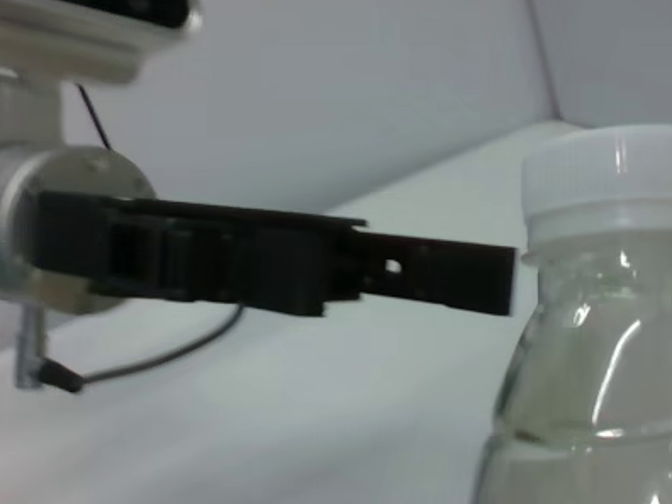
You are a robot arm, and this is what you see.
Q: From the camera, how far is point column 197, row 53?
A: 0.787 meters or so.
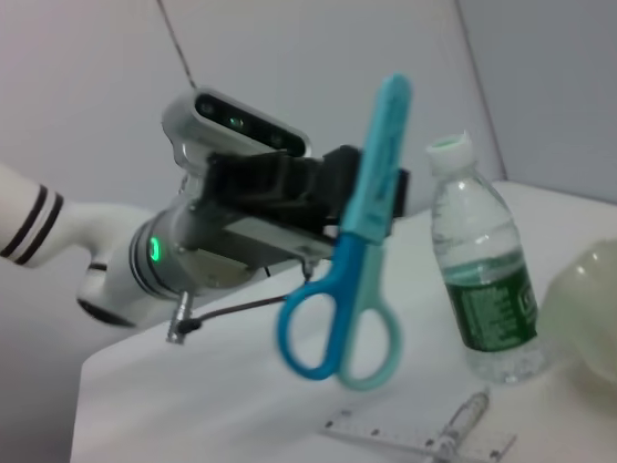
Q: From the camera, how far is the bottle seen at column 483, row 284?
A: 0.456 meters or so.
